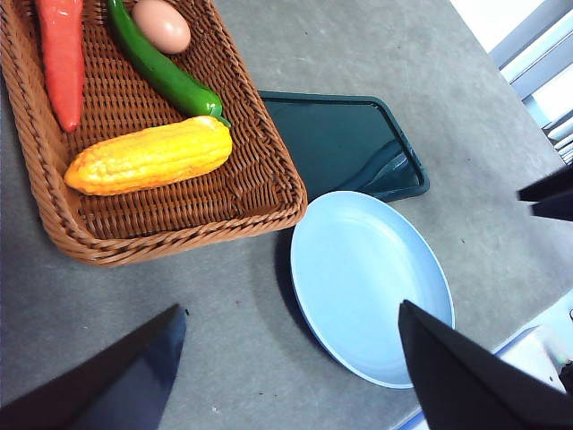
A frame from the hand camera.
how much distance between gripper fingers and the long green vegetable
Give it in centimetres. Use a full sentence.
The gap from the gripper tips to the long green vegetable is around 32.1 centimetres.
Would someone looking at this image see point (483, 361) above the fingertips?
No.
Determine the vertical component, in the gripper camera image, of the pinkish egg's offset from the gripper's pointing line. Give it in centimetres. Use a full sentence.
To bring the jaws onto the pinkish egg vertically in the wrist view, the gripper should travel 10.4 centimetres up.
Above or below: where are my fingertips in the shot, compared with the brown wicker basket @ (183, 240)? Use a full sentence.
The fingertips appear below the brown wicker basket @ (183, 240) in the shot.
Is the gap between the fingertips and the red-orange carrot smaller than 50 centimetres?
Yes
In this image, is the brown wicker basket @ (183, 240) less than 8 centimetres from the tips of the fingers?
No
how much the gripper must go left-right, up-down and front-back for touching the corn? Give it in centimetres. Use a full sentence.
Relative to the gripper's fingertips, the corn is positioned 10.6 centimetres left, 0.7 centimetres up and 18.7 centimetres forward.
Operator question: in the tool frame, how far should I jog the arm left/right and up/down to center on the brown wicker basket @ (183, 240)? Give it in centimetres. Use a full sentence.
The alignment correction needed for the brown wicker basket @ (183, 240) in gripper coordinates is 7.4 centimetres left and 3.9 centimetres down.
